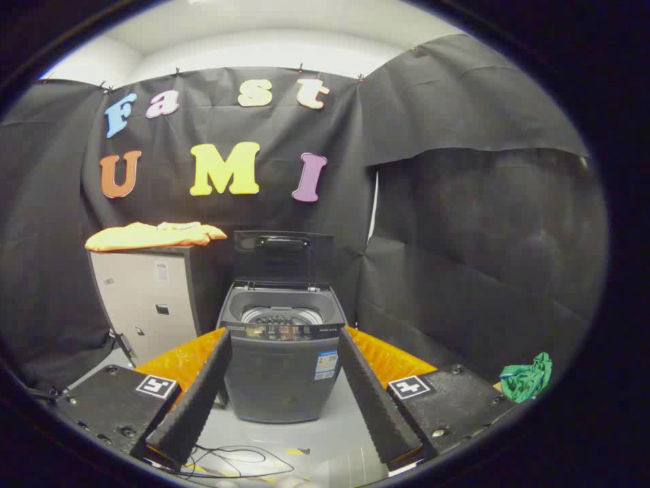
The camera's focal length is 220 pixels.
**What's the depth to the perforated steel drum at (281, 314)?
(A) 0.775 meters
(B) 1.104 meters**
(A)

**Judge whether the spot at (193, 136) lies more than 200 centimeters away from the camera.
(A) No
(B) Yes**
(A)

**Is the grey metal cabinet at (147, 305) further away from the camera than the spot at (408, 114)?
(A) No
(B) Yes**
(A)

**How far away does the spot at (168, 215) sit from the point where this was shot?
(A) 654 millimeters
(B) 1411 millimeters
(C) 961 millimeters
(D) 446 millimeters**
(C)

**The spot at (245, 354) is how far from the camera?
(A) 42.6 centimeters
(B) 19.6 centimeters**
(A)

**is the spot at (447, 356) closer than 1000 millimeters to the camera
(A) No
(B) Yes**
(B)

